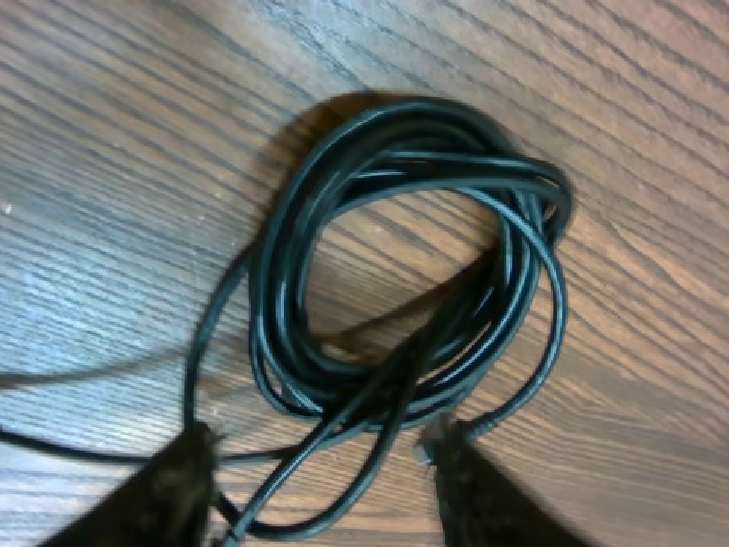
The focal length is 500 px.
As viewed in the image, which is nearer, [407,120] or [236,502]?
[407,120]

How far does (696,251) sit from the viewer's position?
0.720 feet

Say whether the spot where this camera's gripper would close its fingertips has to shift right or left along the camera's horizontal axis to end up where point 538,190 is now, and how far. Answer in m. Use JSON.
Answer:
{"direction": "right", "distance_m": 0.063}

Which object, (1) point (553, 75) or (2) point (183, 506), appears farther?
(1) point (553, 75)

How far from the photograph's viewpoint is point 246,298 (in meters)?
0.17

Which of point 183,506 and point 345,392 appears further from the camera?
point 345,392

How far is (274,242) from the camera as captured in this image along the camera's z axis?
0.15 meters

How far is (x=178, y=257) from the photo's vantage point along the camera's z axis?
15.5 centimetres

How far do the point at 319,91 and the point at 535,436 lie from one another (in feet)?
0.63

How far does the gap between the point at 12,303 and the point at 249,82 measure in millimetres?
100

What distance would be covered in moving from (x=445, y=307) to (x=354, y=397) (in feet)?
0.16

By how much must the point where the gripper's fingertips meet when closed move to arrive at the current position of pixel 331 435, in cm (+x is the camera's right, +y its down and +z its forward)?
(-0.4, 2.4, 8.0)

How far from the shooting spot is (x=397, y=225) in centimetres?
17.3

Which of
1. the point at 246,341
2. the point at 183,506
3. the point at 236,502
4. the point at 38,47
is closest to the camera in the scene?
the point at 183,506

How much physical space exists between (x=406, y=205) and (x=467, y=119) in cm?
3.4

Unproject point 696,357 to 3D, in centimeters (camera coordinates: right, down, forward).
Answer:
(16.2, 4.1, 25.2)

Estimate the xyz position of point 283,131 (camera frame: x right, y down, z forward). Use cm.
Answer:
(-2.5, -4.3, 14.7)

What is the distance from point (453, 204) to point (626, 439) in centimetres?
17.8

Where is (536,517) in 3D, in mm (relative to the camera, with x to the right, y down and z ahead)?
(21, 30, 62)

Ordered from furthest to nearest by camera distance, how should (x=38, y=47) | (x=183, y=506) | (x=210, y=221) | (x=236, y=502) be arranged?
(x=236, y=502) → (x=210, y=221) → (x=38, y=47) → (x=183, y=506)

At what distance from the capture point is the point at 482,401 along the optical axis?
22.3 cm

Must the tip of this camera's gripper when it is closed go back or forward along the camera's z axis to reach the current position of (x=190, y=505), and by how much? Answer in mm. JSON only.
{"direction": "back", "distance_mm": 18}

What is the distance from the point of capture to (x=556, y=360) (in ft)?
0.74

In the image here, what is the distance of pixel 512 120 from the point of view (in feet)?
0.55

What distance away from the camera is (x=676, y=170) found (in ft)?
0.65

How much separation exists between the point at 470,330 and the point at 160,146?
0.12 metres

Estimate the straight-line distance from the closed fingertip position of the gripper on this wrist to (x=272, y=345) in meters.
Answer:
0.07
